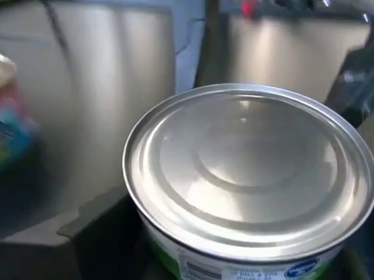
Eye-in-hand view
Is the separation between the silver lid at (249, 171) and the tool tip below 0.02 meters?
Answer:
Nope
